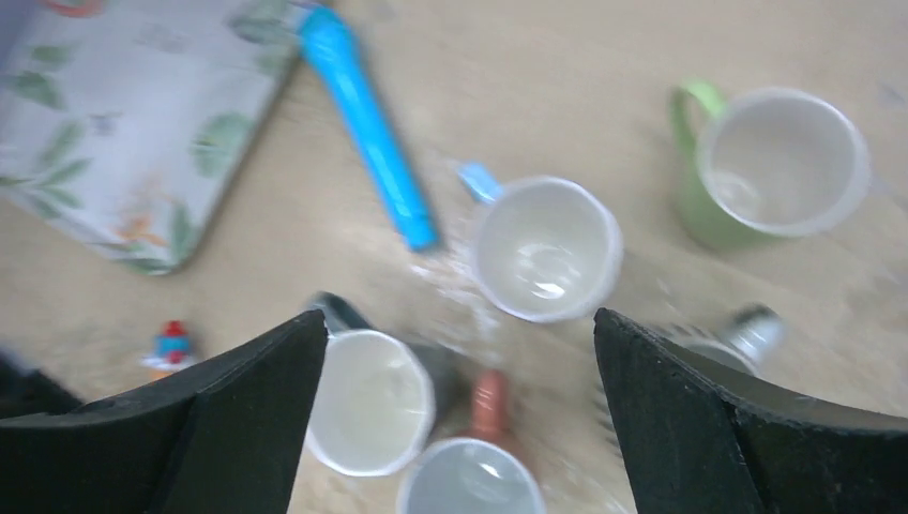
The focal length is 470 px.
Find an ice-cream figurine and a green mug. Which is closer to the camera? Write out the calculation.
Ice-cream figurine: pixel (171, 359), depth ≈ 39.1 cm
Green mug: pixel (776, 161), depth ≈ 30.5 cm
Comparison: 30.5 < 39.1
Closer: green mug
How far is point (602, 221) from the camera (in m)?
0.252
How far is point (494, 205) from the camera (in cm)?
26.9
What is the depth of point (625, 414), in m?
0.122
